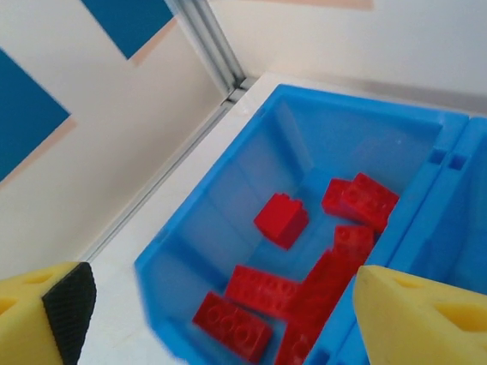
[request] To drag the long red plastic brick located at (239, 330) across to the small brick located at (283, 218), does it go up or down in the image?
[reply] up
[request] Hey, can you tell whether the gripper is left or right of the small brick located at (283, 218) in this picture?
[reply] left
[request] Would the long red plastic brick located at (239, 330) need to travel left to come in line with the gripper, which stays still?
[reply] Yes.
